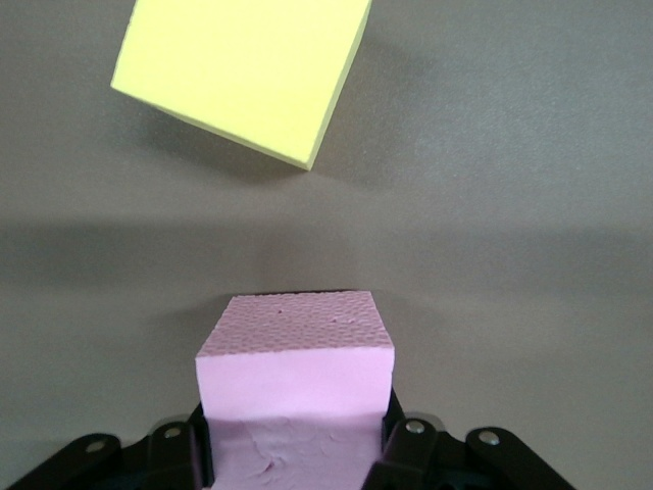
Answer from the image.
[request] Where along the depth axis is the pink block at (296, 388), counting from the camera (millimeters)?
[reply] 116mm or so.
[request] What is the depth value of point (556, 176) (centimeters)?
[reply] About 17.9cm.
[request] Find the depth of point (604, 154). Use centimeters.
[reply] Point (604, 154) sits about 17.8cm away.
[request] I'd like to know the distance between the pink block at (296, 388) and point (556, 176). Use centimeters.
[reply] Roughly 14.9cm in a straight line.
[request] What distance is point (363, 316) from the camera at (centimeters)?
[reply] Maybe 14.4cm.
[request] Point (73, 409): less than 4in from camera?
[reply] nope
